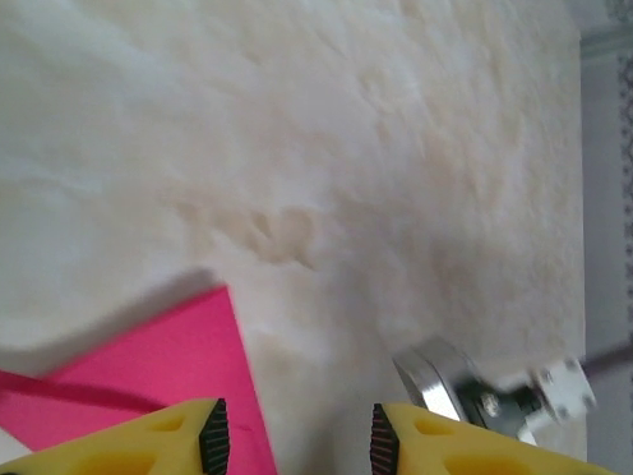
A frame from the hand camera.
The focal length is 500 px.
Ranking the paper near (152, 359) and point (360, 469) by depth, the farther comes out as point (360, 469).
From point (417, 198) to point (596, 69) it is 66.1 cm.
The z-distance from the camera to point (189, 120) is 18.3 cm.
